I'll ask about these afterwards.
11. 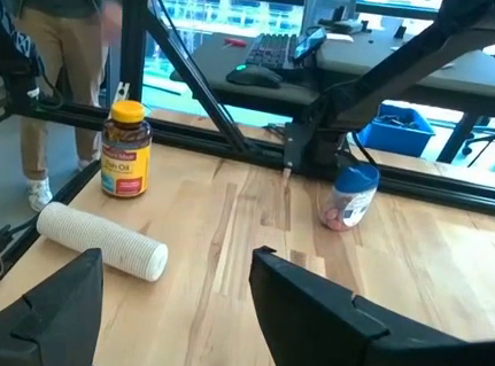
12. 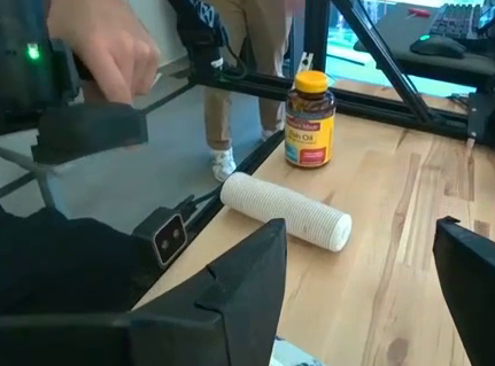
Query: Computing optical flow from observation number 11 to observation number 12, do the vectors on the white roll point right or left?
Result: Right.
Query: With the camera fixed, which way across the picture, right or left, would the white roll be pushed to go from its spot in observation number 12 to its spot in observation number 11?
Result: Left.
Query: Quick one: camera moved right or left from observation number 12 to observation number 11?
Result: Right.
